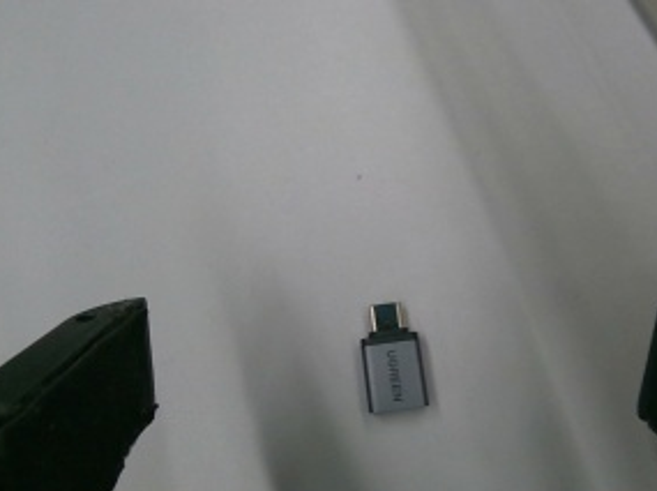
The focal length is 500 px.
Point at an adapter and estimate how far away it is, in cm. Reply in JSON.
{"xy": [390, 344], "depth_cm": 12.4}
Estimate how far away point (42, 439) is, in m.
0.061
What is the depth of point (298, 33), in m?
0.155
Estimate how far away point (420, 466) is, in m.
0.120
